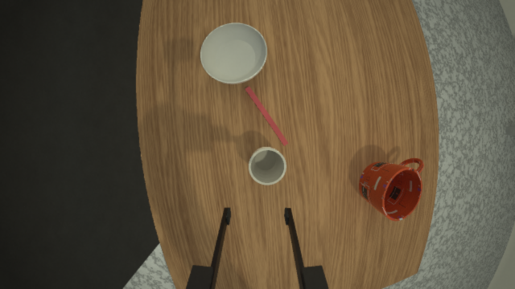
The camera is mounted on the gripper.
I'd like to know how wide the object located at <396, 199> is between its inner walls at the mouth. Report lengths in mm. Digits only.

88

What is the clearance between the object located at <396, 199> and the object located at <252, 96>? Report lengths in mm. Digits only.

164

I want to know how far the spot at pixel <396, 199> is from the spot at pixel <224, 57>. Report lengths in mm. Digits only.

431

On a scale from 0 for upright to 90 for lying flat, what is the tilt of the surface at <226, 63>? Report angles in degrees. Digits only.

90

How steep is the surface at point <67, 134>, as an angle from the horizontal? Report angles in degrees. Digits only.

90

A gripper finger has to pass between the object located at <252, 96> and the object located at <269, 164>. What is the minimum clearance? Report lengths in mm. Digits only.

19

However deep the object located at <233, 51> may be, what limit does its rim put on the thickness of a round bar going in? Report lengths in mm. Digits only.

110

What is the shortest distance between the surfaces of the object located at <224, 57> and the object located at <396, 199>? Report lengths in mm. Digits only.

269

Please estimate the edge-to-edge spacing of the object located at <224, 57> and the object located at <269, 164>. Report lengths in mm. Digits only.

111

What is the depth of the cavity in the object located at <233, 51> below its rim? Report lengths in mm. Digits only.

31

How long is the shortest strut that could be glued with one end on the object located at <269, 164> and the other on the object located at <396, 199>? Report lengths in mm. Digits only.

163

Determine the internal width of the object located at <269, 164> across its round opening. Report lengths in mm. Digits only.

48

